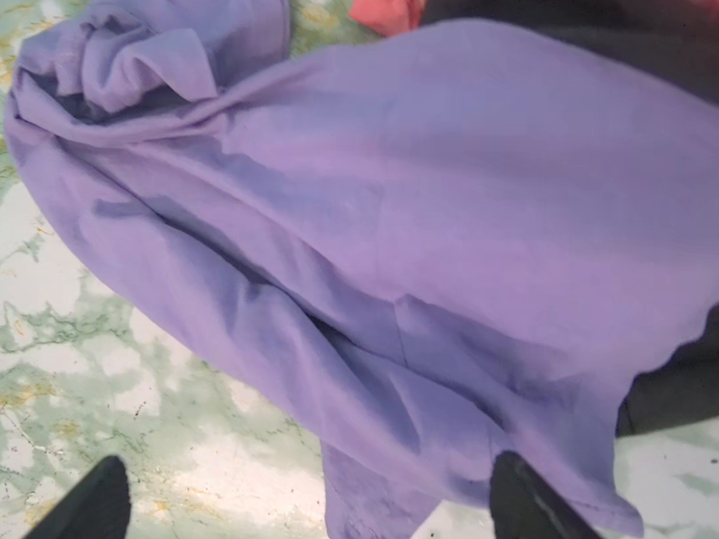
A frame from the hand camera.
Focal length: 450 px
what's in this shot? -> A rumpled lavender cloth lies on a green and white marbled surface, with black and red fabric-like items partly behind it and two dark gripper tips at the bottom edge.
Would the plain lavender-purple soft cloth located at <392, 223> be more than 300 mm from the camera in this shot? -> No.
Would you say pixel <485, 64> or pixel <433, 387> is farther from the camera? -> My answer is pixel <433, 387>.
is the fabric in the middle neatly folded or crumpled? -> loosely crumpled
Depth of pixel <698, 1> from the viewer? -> 132 mm.
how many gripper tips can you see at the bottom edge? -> two
